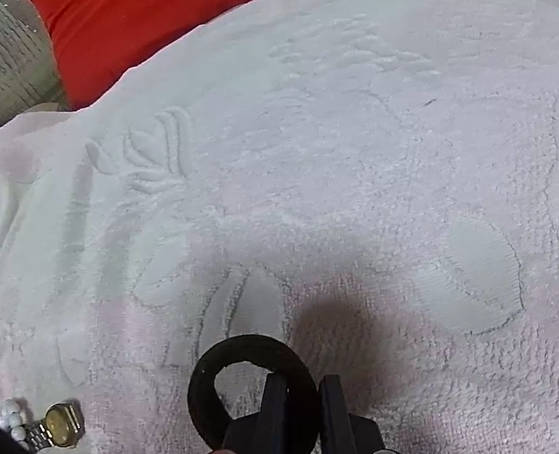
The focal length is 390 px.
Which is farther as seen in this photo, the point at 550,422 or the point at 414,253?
the point at 414,253

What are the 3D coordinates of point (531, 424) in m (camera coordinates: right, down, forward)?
(0.081, 0.060, 0.092)

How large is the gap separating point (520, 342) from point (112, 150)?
343 mm

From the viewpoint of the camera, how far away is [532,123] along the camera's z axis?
6.17 inches

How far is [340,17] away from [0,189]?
1.485 feet

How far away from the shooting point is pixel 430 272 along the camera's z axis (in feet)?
0.455

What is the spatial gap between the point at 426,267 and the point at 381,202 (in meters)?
0.038

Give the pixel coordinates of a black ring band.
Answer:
(253,395)

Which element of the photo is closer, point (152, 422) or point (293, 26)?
point (152, 422)

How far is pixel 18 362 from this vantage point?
0.218 meters

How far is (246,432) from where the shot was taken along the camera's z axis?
8.9 centimetres

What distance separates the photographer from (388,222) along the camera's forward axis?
0.518ft

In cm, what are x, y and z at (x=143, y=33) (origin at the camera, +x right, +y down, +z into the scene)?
(-22.4, -32.7, 55.5)

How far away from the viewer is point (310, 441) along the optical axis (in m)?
0.109

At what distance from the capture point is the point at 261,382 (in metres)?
0.140

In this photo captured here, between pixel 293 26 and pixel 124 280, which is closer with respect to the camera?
pixel 124 280

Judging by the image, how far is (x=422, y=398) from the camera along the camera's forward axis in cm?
11.3

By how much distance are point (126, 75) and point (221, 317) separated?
1.508 ft
